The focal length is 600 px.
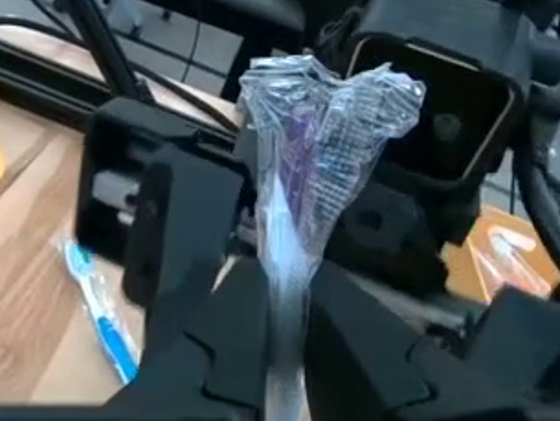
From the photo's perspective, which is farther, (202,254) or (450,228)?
(450,228)

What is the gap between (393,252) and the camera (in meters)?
0.185

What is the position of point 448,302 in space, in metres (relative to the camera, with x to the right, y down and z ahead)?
(0.050, 0.027, 0.186)

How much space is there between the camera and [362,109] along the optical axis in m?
0.112

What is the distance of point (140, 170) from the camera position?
7.32 inches

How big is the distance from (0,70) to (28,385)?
33.1 cm

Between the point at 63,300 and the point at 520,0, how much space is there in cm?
30.9

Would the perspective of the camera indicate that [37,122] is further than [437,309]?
Yes

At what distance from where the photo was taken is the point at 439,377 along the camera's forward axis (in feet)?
0.219

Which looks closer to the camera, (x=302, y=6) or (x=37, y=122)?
(x=37, y=122)

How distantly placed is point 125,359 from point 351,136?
0.931ft

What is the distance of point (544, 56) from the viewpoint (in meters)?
0.168

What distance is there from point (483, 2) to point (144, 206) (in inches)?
4.53

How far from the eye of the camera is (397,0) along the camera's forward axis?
172 millimetres

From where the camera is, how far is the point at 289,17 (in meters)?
0.874

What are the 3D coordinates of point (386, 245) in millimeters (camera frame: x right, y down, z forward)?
(32, 10, 184)

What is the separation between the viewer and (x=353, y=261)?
0.614 feet

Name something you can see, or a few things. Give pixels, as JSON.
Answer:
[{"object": "clear-wrapped toothbrush", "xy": [287, 199]}]
